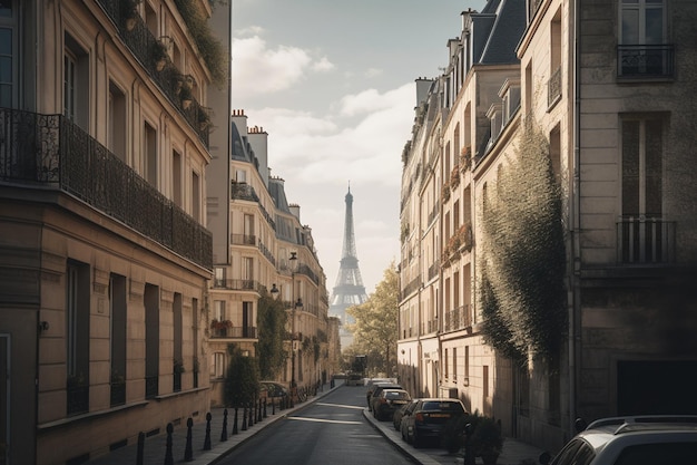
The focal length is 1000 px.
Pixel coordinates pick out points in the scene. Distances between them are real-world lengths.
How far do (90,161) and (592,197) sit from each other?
30.5 ft

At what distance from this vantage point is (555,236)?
1989 centimetres

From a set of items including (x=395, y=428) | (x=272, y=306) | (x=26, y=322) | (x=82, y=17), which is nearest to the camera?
(x=26, y=322)

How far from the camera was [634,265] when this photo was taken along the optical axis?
1870 centimetres

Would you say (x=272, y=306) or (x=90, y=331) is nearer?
(x=90, y=331)

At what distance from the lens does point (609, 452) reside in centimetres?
687

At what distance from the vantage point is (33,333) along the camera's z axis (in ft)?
48.5

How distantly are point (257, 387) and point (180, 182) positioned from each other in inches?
834

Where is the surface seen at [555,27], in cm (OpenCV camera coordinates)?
(442, -439, 2138)

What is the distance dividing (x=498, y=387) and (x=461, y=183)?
9.72m

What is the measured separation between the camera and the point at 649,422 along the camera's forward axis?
8.05 meters

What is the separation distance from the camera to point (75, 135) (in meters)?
16.1

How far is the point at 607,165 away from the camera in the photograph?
19.0m

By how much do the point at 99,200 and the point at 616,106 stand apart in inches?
383

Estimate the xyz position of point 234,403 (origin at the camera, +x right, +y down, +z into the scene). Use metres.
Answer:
(-5.35, 7.98, 46.78)

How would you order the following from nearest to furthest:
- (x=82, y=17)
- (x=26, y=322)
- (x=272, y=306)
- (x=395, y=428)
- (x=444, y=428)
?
(x=26, y=322), (x=82, y=17), (x=444, y=428), (x=395, y=428), (x=272, y=306)

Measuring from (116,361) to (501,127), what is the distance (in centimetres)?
1395

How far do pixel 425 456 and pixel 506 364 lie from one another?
5.81 meters

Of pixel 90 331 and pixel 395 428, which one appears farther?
pixel 395 428

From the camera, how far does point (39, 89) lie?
49.5 feet

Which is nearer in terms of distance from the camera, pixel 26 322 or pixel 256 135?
pixel 26 322

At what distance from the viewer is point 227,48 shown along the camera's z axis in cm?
3388

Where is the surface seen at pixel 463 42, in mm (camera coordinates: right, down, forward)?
(4289, -7045, 37156)
